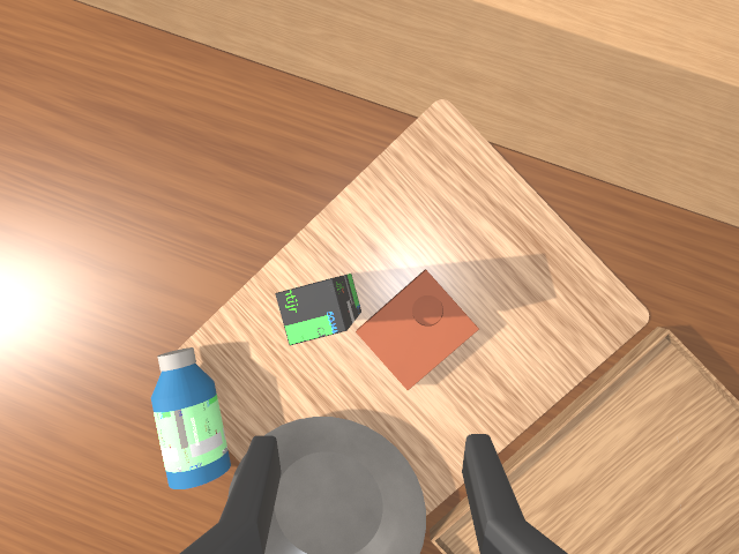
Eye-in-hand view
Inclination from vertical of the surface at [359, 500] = 90°
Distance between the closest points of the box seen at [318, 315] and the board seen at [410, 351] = 0.9 cm
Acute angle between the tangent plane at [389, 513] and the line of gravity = 66°
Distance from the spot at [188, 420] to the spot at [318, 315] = 16.9 cm
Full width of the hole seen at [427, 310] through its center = 2.7 cm
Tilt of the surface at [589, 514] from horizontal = 0°
